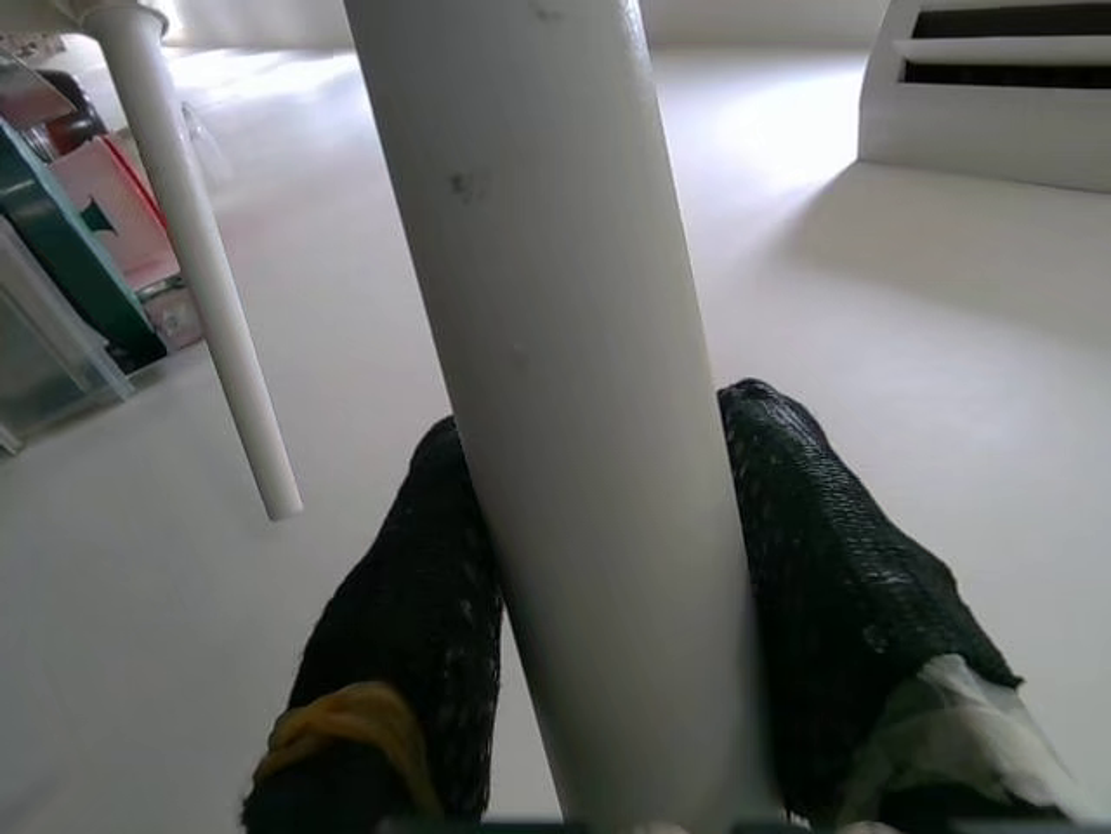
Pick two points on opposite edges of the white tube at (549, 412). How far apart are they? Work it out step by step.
Real span: about 2.5 cm
Endpoints: (461, 431), (713, 379)
Span in pixels = sqrt((713 - 461)^2 + (431 - 379)^2) = 257 px
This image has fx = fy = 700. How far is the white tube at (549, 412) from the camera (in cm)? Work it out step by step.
Distance from the camera = focal length * real span / span in pixels = 700 * 2.5 / 257 = 6.8 cm
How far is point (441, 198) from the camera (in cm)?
6.2
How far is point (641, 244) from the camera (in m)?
0.064
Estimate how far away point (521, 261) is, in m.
0.061
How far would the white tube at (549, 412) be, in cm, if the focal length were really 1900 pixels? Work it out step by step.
Distance from the camera = focal length * real span / span in pixels = 1900 * 2.5 / 257 = 18.5 cm
